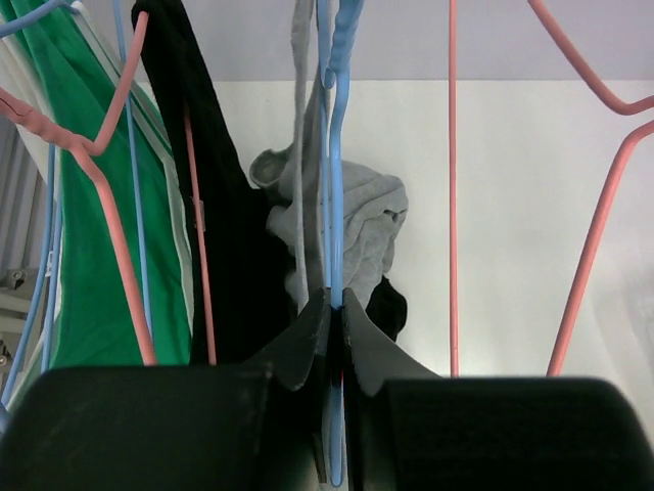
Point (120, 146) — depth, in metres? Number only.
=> 0.277
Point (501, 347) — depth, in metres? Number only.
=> 0.523
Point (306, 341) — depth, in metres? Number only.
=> 0.092
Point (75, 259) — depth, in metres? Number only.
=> 0.242
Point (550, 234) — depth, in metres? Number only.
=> 0.577
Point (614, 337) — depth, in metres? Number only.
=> 0.537
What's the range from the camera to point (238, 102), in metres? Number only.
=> 0.613
